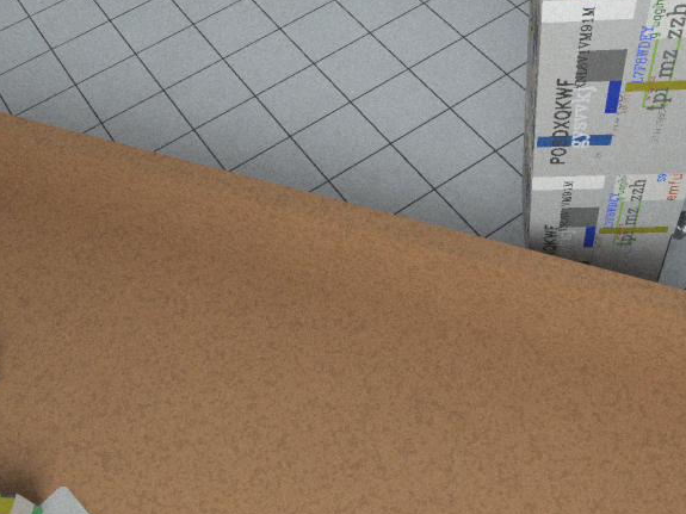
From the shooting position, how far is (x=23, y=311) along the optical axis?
19.04 inches

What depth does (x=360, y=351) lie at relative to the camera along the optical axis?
0.434 m

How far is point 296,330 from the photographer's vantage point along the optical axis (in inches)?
17.60

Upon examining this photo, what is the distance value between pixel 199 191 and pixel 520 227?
18.2 centimetres

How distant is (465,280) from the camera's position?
0.387 meters

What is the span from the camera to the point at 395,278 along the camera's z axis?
1.361 ft

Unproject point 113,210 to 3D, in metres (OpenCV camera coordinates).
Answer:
(-0.134, -0.027, 0.488)

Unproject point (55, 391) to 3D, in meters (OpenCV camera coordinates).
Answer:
(-0.154, 0.073, 0.451)

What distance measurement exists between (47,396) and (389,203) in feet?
0.718

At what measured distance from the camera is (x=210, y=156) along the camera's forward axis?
1.744 ft

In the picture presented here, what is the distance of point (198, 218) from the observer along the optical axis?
45.1cm

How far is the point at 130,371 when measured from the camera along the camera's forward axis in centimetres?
45.0

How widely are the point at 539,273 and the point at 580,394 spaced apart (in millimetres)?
80

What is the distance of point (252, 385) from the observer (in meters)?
0.433

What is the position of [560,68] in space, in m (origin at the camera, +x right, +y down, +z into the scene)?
(0.083, -0.072, 0.305)

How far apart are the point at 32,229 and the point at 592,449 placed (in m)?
0.356
